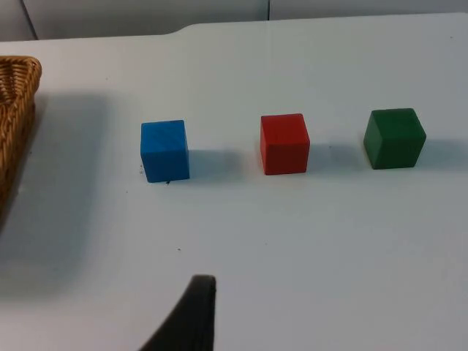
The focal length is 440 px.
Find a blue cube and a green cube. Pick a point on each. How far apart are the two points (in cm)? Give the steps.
Blue cube: pixel (164, 150), depth ≈ 47.3 cm
Green cube: pixel (395, 138), depth ≈ 47.2 cm
Gap across the image ≈ 24.3 cm
Depth gap = 47.3 - 47.2 = 0.1 cm
Straight-line distance = √(gap across the image² + depth gap²) = √(24.3² + 0.1²) = 24.3 cm
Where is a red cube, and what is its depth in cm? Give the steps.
Pixel: (284, 143)
Edge pixels: (282, 114), (286, 173)
Apparent size = √((286 - 282)² + (173 - 114)²) = 59 px
Physical size ≈ 6.6 cm
Distance from the camera = focal length × physical size / apparent size = 440 × 6.6 / 59 = 49.2 cm
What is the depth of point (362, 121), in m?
0.568
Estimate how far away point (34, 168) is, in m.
0.526
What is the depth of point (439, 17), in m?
0.731
